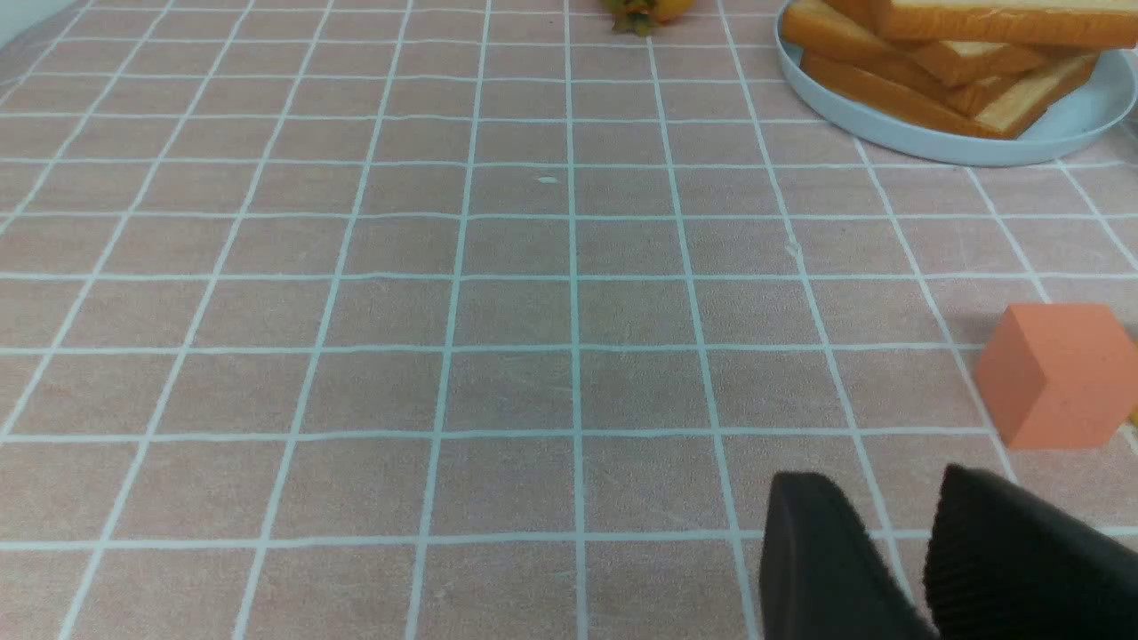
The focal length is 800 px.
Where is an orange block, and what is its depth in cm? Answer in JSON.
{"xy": [1058, 373], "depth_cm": 26.7}
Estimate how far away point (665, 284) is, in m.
0.379
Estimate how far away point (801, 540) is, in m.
0.096
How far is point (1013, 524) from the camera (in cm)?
10.0
